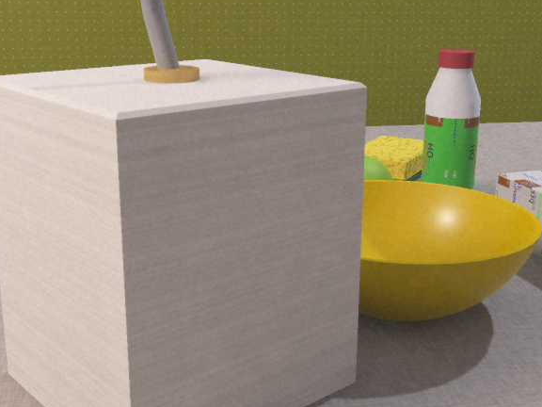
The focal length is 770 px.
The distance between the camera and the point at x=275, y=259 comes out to 326 mm.
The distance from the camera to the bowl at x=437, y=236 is 531 mm.
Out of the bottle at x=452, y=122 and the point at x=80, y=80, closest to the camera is the point at x=80, y=80.
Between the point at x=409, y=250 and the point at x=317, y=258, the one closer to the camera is the point at x=317, y=258.
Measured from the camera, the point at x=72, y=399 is 334 mm away.
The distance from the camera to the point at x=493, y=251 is 494 mm.
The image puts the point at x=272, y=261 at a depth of 325 mm.
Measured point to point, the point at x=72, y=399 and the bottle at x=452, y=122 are 420 mm apart.
